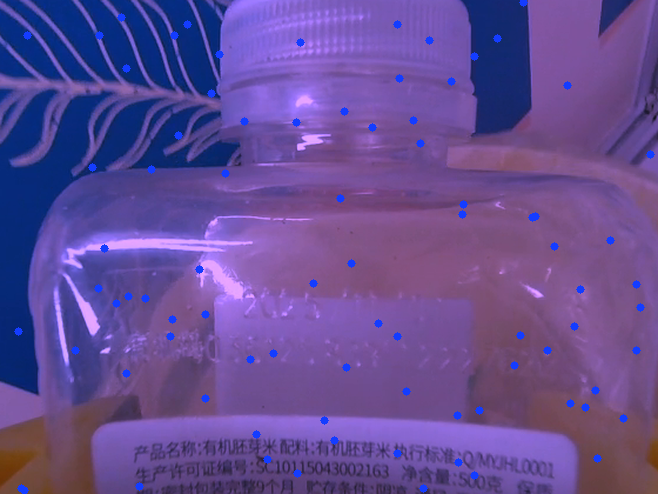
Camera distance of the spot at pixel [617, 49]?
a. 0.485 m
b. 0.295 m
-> a
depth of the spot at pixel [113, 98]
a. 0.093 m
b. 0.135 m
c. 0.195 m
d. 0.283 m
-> c
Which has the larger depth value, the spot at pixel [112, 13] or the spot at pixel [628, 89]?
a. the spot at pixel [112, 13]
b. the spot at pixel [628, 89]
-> b
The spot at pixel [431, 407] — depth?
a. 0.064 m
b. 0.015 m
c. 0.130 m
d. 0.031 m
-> a
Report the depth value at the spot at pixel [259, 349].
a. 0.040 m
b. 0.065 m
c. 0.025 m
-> b
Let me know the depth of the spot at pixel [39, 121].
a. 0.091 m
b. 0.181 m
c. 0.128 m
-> b
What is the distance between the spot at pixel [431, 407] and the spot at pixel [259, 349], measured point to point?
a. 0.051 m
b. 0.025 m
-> b
